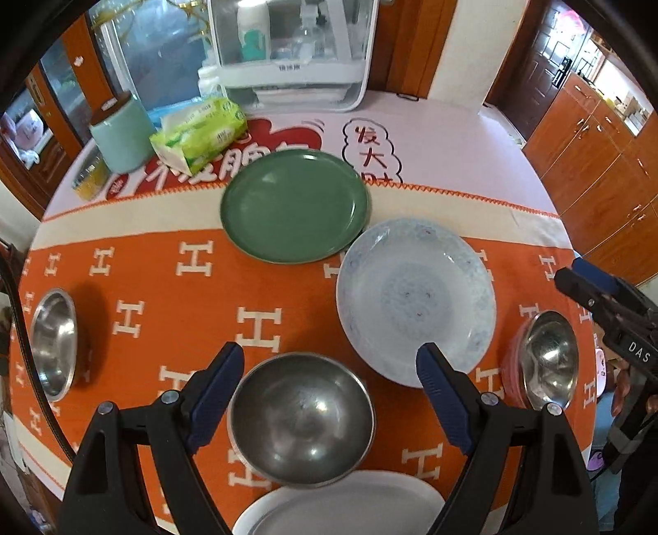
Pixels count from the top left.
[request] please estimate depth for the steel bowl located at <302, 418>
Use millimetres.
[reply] 180 mm.
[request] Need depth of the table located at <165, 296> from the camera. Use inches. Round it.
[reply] 10 in.
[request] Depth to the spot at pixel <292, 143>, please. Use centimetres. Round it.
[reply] 35 cm.
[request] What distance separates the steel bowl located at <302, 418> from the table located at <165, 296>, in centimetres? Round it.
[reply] 20 cm.
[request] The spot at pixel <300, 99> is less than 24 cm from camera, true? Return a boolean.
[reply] False
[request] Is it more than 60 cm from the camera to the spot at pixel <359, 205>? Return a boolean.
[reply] False
